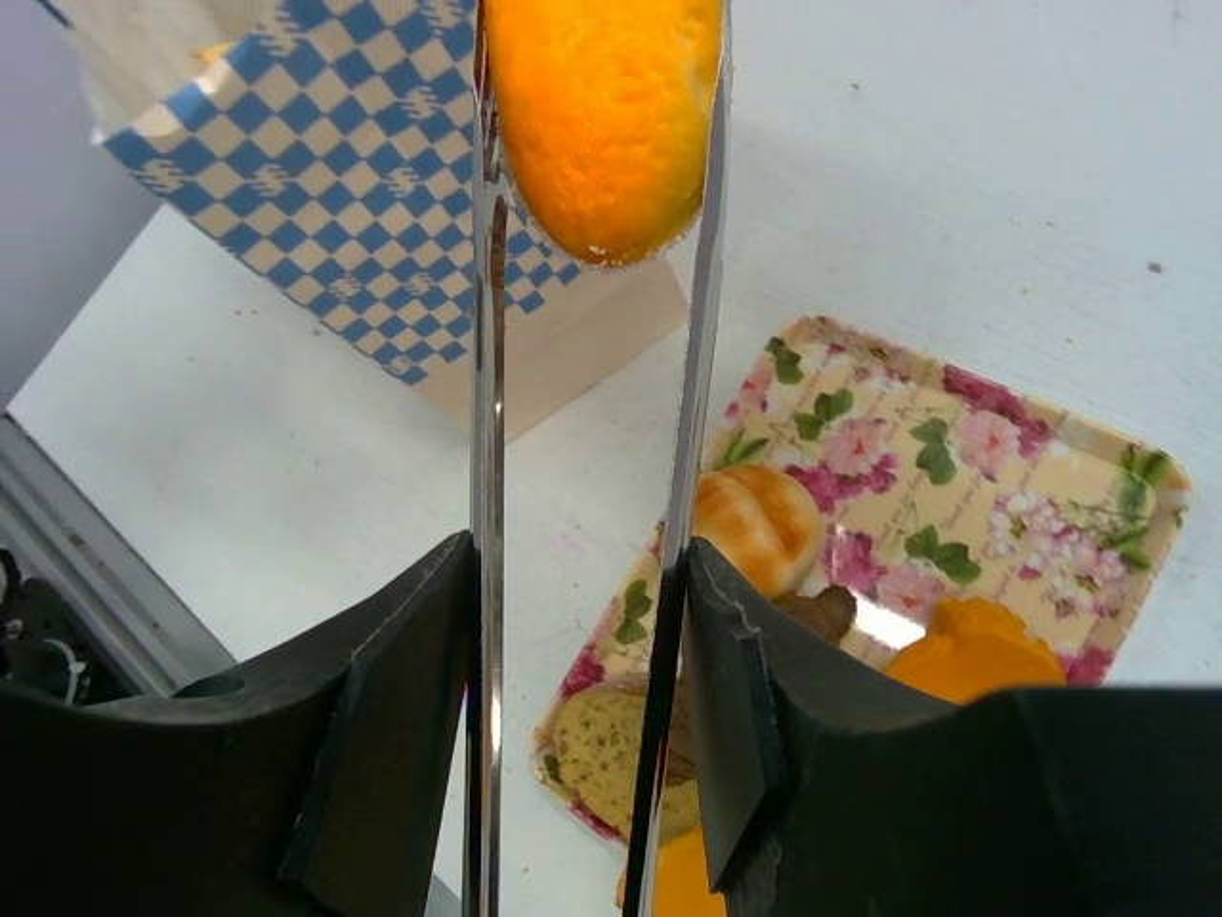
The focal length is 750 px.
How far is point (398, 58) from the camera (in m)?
0.249
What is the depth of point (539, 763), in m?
0.392
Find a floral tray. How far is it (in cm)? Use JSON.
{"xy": [957, 486], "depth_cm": 37.9}
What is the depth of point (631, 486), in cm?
44.0
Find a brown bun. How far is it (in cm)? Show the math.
Position in the image: (757, 514)
Endpoints: (708, 474), (811, 565)
Span in the image = √((811 − 708)² + (565 − 474)²) = 137 px
True span ≈ 6.7 cm
Distance from the camera = focal length × true span ÷ span in the image = 750 × 6.7 ÷ 137 = 36.7 cm
